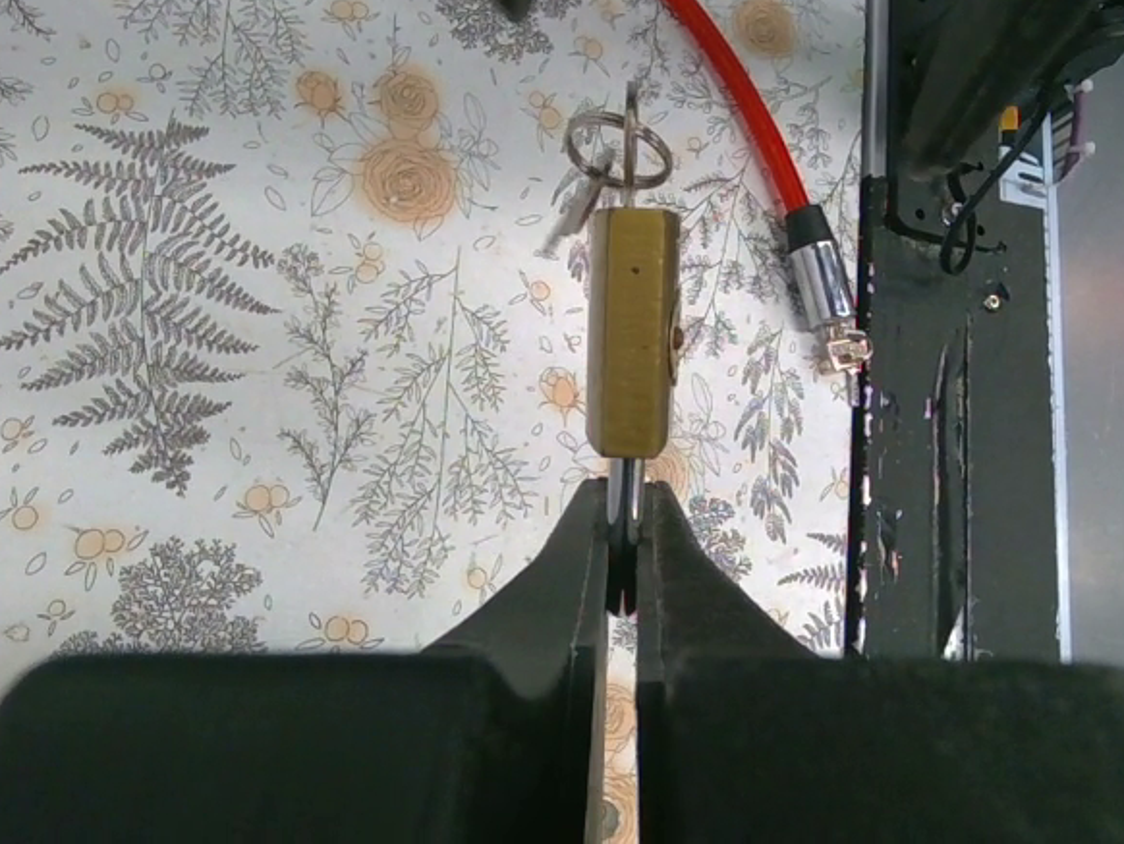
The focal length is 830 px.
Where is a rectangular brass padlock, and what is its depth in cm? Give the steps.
Pixel: (632, 234)
Endpoints: (633, 209), (633, 458)
Size in the image = 458 - 209 = 249 px
True size: about 3.1 cm
Distance from the camera = focal length * true size / size in the image = 830 * 3.1 / 249 = 10.3 cm
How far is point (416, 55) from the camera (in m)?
0.391
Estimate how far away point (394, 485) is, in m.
0.348
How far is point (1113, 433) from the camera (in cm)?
47.5
